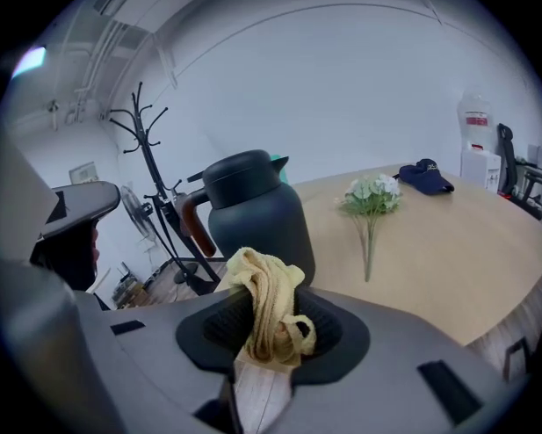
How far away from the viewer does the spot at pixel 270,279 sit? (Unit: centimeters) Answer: 10 cm.
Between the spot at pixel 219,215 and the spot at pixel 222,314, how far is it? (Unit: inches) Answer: 4 in.
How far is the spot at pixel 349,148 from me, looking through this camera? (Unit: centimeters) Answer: 82 cm.
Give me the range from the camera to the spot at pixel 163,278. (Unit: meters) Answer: 1.87 m.
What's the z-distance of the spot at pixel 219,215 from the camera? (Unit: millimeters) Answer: 144 mm.
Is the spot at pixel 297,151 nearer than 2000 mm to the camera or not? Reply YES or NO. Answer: YES.
